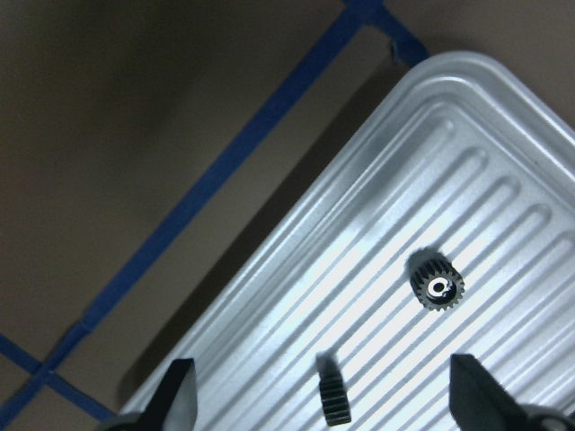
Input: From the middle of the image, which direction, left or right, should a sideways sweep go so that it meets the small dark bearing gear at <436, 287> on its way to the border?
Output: right
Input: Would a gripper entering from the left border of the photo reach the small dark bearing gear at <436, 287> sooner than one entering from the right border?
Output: no
